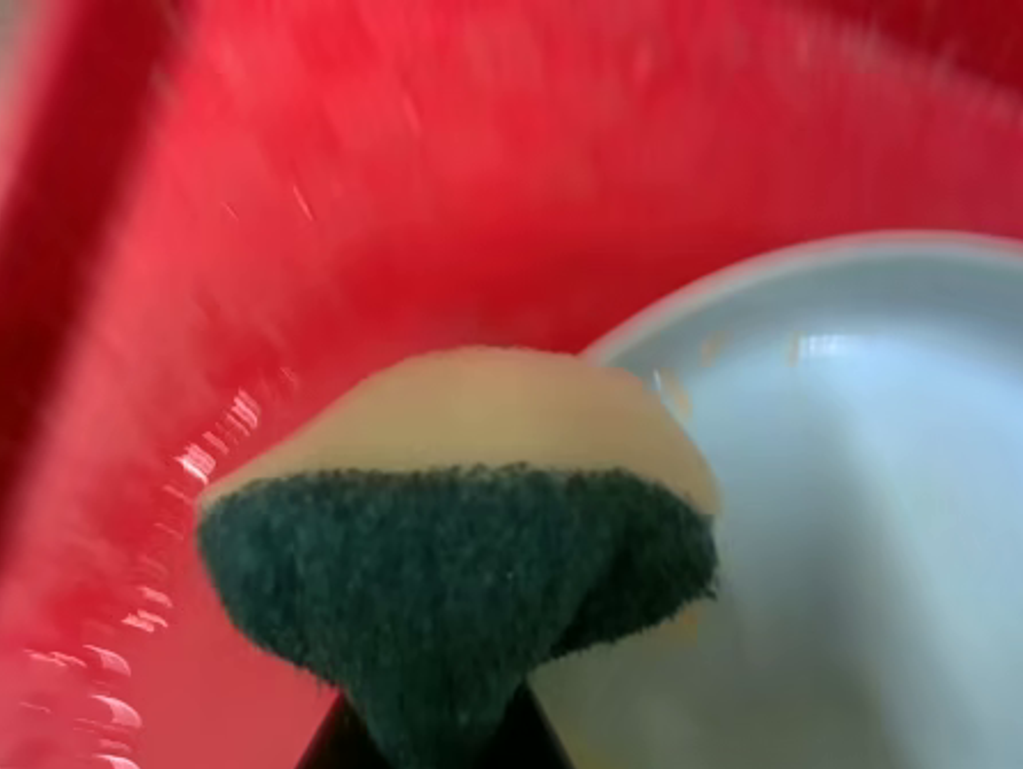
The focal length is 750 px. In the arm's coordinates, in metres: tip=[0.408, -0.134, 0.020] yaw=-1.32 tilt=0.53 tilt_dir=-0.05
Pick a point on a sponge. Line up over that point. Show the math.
Sponge: at (464, 536)
Spot straight below the gripper: (434, 679)
Offset right in the picture ≈ -0.003 m
Offset up in the picture ≈ 0.022 m
Picture right, in the arm's axes = (cos(yaw), sin(yaw)) = (cos(-1.32), sin(-1.32)) = (0.248, -0.969)
Picture up, in the arm's axes = (-sin(yaw), cos(yaw)) = (0.969, 0.248)
Move = offset right · picture right + offset up · picture up = -0.003 · (0.248, -0.969) + 0.022 · (0.969, 0.248) = (0.021, 0.008) m
New position = tip + move = (0.408, -0.134) + (0.021, 0.008) = (0.429, -0.126) m
Length of the move = √(0.021² + 0.008²) = 0.022 m
Lined up already (within 0.02 m)? 0.022 ≥ 0.02, so no
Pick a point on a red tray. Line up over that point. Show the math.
Red tray: at (310, 187)
Spot straight below the gripper: (434, 679)
Offset right in the picture ≈ -0.017 m
Offset up in the picture ≈ 0.070 m
Picture right, in the arm's axes = (cos(yaw), sin(yaw)) = (cos(-1.32), sin(-1.32)) = (0.248, -0.969)
Picture up, in the arm's axes = (-sin(yaw), cos(yaw)) = (0.969, 0.248)
Move = offset right · picture right + offset up · picture up = -0.017 · (0.248, -0.969) + 0.070 · (0.969, 0.248) = (0.064, 0.034) m
New position = tip + move = (0.408, -0.134) + (0.064, 0.034) = (0.472, -0.100) m
Length of the move = √(0.064² + 0.034²) = 0.072 m
Lined up already (within 0.02 m)? 0.072 ≥ 0.02, so no
